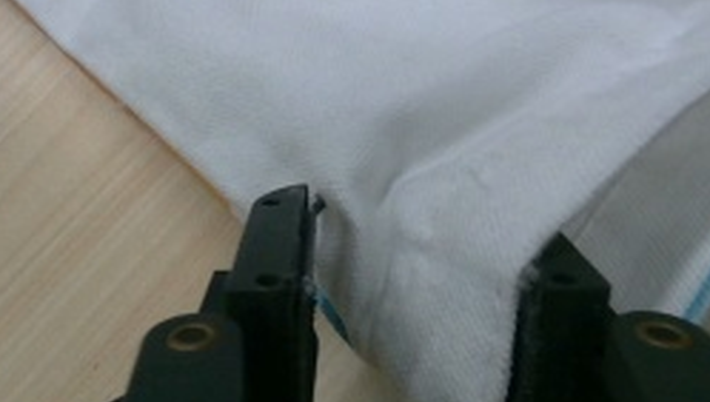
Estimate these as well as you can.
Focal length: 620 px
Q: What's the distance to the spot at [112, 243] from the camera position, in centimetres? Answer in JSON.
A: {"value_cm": 16.2}
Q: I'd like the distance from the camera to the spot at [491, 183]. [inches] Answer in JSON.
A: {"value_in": 3.6}
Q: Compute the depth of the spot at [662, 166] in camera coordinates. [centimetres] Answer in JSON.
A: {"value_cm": 10.9}
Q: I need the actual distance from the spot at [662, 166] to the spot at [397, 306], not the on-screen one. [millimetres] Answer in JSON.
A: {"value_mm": 55}
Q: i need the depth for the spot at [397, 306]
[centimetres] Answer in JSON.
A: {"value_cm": 9.2}
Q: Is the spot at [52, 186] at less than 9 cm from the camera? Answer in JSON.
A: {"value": false}
